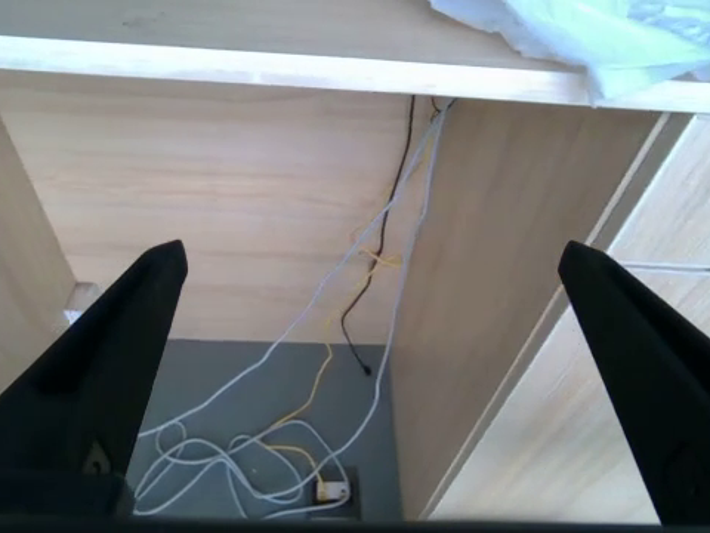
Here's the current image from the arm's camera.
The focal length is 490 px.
i need the depth for point <206, 111>
Measure in millimeters. Format: JSON
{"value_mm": 864}
Q: distance between point <231, 496> and point <218, 104> (millimeters)? Format: JSON
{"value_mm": 813}
closer to camera: point <374, 199> or point <218, 104>? Format: JSON
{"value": "point <218, 104>"}
Is the gap between the camera and point <231, 496> smaller than 2000 mm? Format: JSON
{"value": true}
Checking: how far is point <494, 324> from my camera right now (millimeters)? Format: JSON
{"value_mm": 629}
Let me know the depth of point <266, 255>. Measure in millimeters. Format: JSON
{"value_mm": 1103}
From this vantage point, how far off is point <317, 406> (millimeters)? Format: JSON
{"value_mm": 1211}
Tell me the distance between point <374, 199> and point <317, 406>. Measure in millimeters. Format: JSON
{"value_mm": 540}
